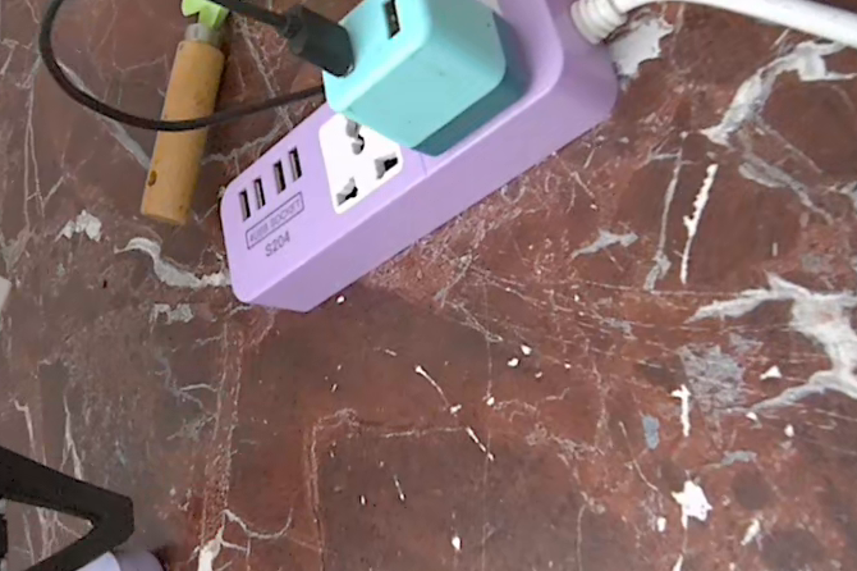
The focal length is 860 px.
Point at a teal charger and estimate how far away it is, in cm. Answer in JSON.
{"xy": [431, 81], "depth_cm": 23.5}
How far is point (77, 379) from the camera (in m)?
0.474
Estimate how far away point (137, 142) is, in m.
0.467
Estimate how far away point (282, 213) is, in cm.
32.4
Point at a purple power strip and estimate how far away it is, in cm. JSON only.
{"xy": [338, 199], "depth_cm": 30.3}
